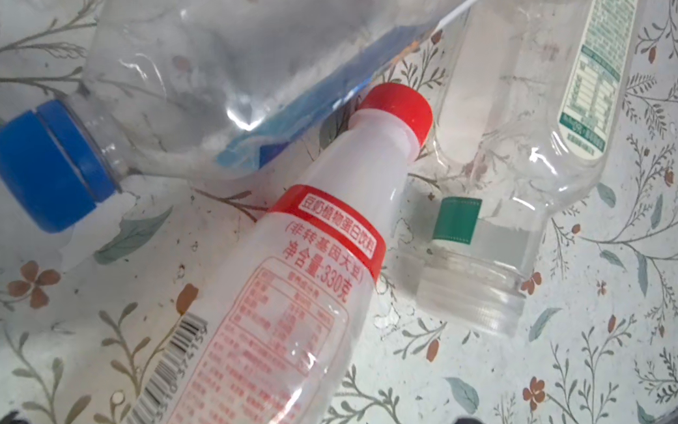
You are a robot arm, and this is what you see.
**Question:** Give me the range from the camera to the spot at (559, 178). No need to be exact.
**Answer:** Around 19 cm.

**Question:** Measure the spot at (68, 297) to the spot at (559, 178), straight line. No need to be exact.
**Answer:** Around 19 cm.

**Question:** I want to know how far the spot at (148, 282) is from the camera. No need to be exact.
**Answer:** Around 15 cm.

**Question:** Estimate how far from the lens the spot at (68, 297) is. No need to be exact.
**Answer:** Around 14 cm.

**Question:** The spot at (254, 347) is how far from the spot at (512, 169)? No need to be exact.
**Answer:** Around 13 cm.

